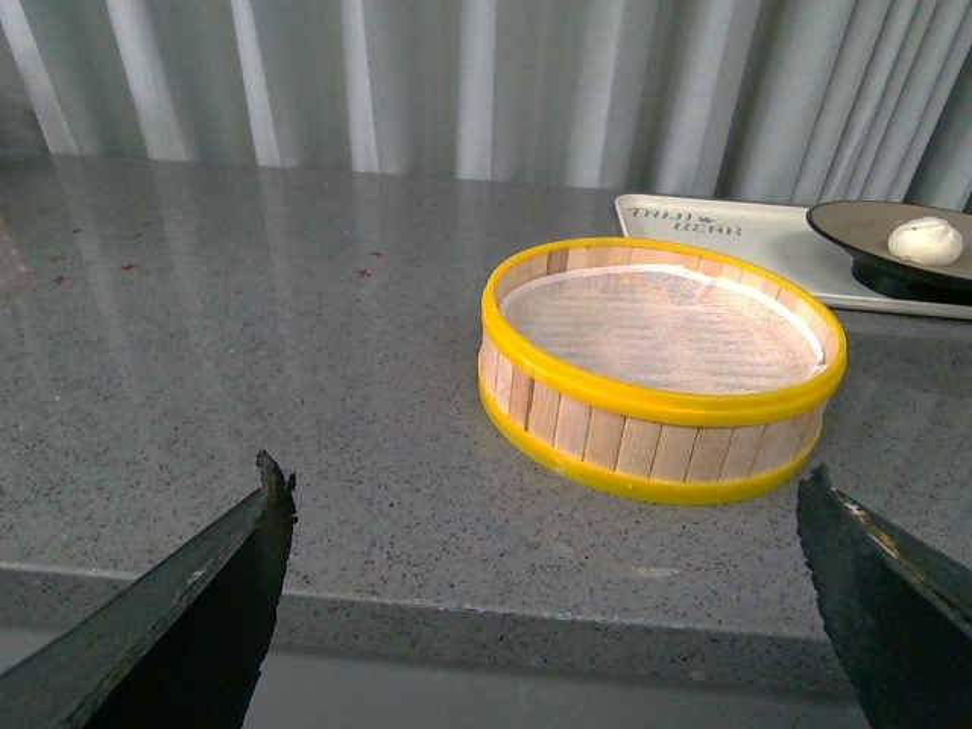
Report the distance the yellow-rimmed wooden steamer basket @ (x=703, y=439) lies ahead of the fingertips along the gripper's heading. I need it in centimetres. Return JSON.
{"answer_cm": 16.1}
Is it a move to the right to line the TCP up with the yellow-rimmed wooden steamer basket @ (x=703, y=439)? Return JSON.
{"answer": true}
